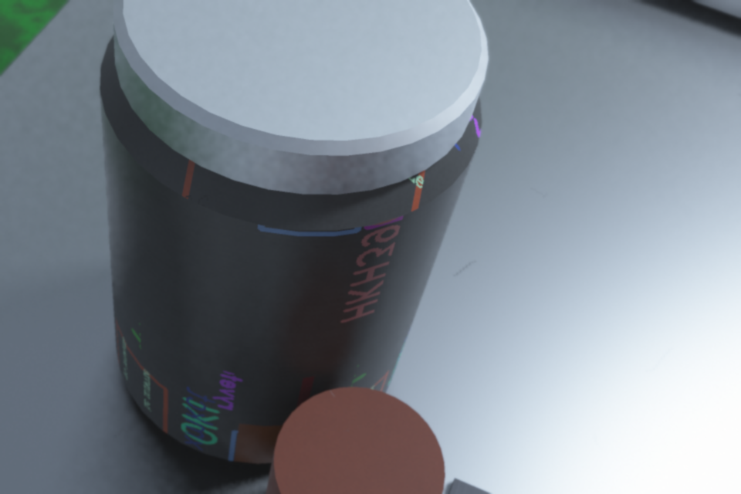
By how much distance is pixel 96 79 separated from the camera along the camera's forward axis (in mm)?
361

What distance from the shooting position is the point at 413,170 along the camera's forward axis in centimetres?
19.2

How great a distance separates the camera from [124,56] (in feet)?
0.608

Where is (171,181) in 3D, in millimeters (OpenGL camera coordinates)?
(-40, 13, -189)

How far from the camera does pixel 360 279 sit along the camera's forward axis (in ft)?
0.679

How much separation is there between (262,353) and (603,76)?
25.4 cm

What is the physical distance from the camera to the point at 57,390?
278 mm

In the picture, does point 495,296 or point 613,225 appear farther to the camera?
point 613,225

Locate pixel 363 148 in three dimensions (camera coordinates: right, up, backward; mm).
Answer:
(-1, 19, -179)

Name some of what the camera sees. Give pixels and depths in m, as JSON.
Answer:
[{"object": "jar", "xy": [278, 198], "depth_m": 0.187}]

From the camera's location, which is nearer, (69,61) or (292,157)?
(292,157)

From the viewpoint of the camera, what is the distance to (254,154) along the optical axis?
17.8 cm

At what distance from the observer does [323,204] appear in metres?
0.189

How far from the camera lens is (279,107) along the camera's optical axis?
7.10 inches

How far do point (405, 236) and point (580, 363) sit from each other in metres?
0.136

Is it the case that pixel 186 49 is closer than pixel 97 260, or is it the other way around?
pixel 186 49

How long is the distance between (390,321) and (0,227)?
0.493ft

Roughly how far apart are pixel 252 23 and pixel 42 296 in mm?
143
